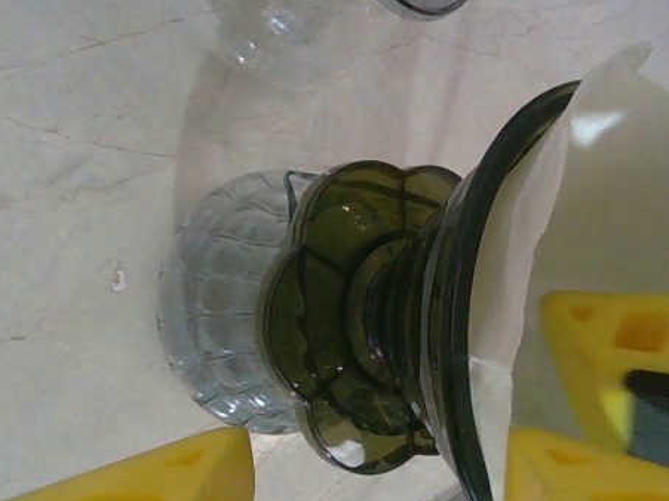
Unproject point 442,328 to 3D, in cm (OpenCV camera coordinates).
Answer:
(1.8, 1.3, 9.4)

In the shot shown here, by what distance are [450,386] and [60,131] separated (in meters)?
0.19

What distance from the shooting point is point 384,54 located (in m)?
0.30

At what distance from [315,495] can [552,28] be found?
0.32 m

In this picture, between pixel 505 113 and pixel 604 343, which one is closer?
pixel 604 343

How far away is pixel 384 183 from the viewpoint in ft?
0.58

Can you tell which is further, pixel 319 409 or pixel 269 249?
pixel 269 249

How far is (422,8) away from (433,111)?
0.14 metres

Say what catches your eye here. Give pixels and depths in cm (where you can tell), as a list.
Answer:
- dripper [379,310]: 16.0 cm
- glass server [223,310]

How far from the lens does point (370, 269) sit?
0.17 m

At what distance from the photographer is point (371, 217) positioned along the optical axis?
0.17 meters

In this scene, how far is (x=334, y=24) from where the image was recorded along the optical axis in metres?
0.29

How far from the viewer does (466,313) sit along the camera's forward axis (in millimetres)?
93

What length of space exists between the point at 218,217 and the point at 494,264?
14.9 centimetres

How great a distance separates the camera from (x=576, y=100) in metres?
0.10

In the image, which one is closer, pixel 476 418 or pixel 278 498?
pixel 476 418

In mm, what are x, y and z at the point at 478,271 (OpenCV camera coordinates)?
(24, 4, 96)

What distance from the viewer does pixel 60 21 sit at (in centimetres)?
22.1
